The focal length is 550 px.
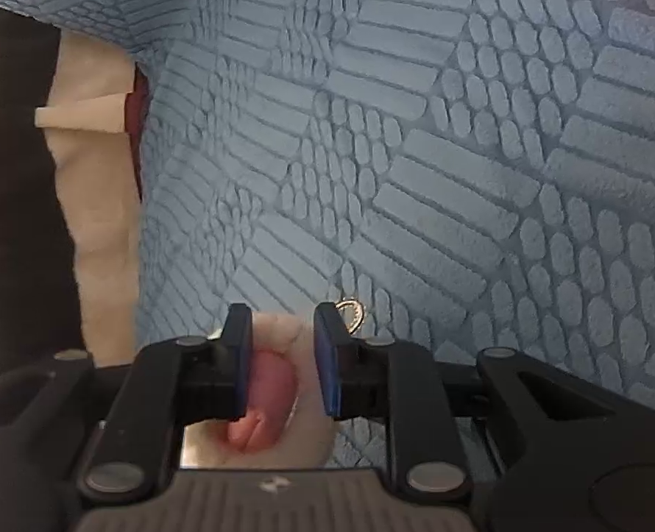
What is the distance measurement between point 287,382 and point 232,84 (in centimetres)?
23.2

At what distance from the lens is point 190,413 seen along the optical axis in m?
0.09

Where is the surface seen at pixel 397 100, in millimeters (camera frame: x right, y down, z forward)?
(30, -69, 220)

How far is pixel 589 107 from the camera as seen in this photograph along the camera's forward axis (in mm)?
157

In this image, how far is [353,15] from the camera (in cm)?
23.9

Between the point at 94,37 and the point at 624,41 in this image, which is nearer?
the point at 624,41

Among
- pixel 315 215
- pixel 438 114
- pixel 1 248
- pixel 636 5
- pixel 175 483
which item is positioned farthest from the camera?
pixel 1 248

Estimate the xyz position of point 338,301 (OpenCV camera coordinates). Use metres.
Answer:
(0.005, 0.015, 0.236)

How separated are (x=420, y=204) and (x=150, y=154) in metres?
0.25

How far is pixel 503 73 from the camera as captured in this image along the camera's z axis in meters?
0.18

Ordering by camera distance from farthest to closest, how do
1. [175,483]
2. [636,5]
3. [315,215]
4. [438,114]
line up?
[315,215] → [438,114] → [636,5] → [175,483]

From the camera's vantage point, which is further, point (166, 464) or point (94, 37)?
point (94, 37)

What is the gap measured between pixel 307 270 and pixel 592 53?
0.511 ft

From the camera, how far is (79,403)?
7.7cm

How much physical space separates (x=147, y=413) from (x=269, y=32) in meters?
0.26

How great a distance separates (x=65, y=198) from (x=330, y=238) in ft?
0.77

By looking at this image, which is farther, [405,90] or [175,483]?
[405,90]

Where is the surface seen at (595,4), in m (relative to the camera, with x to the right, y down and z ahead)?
(0.093, -0.084, 0.152)

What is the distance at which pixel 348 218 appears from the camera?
9.31 inches

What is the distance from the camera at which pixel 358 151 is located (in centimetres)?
23.4

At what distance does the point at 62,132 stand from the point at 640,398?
395 mm

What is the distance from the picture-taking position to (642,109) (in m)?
0.14

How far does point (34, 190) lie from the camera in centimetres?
35.5
